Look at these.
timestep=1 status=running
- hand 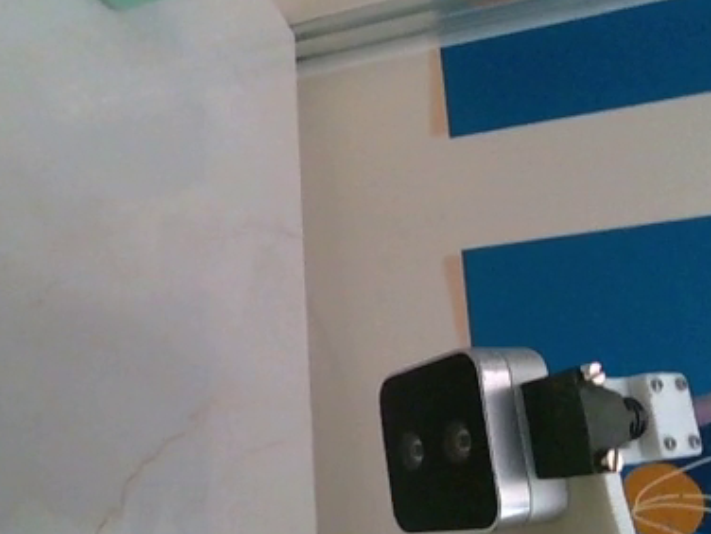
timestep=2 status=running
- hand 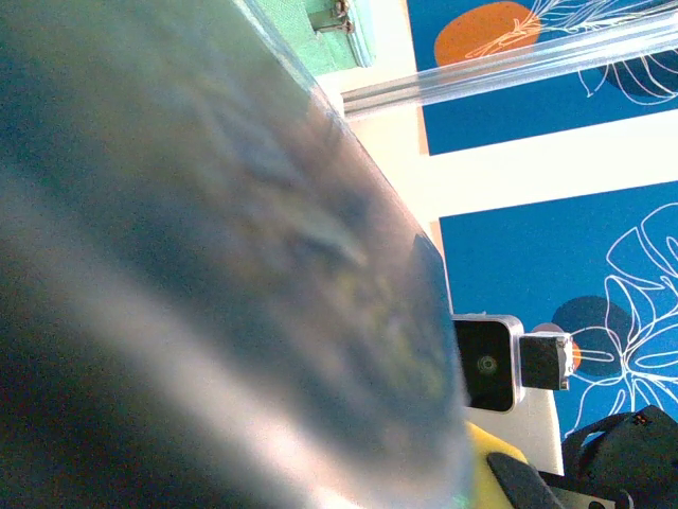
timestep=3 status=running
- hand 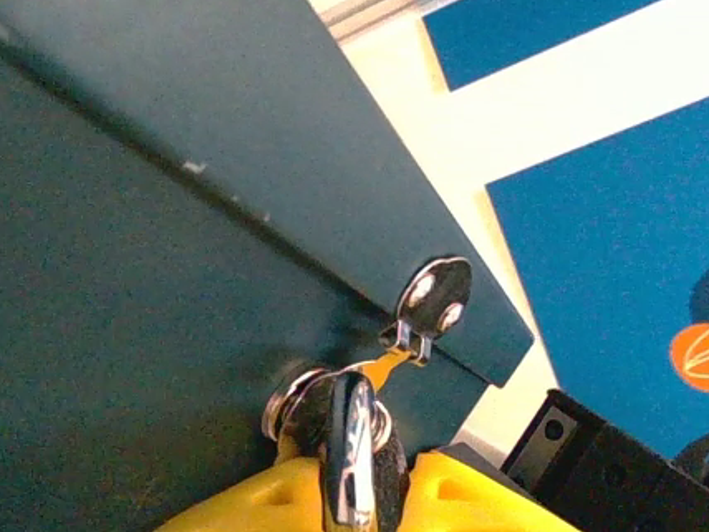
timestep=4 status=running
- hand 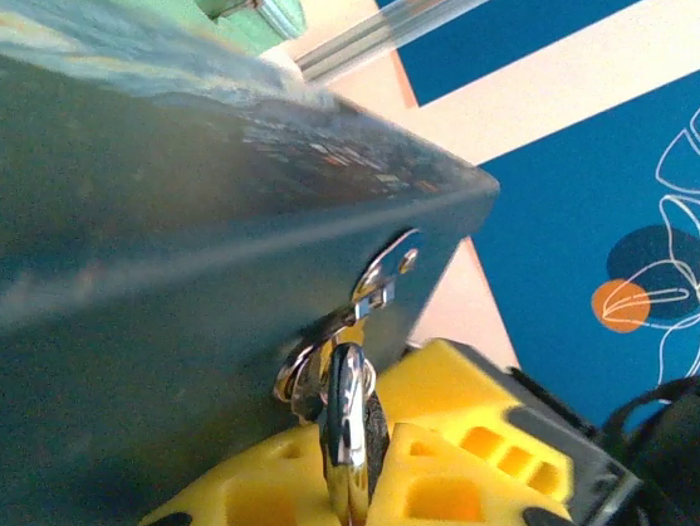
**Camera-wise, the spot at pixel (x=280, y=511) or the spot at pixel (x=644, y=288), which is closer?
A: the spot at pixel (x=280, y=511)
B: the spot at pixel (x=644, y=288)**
A

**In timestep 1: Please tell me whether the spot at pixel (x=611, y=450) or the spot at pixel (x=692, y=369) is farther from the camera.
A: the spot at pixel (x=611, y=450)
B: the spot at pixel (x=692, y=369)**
B

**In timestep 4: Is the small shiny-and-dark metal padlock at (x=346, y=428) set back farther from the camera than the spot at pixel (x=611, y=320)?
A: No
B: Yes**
A

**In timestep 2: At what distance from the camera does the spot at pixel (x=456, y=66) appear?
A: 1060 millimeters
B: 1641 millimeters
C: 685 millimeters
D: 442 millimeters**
C

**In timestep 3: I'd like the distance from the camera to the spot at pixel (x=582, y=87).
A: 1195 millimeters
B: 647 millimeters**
B

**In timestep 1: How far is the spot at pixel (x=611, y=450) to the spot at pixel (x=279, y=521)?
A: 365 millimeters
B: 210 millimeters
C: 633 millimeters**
A

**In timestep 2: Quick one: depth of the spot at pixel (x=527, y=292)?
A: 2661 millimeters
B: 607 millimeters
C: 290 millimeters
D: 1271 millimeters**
B

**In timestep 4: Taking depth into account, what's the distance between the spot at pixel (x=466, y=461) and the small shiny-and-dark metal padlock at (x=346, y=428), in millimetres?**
20 millimeters

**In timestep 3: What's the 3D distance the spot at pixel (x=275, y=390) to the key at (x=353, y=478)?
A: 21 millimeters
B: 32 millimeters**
A

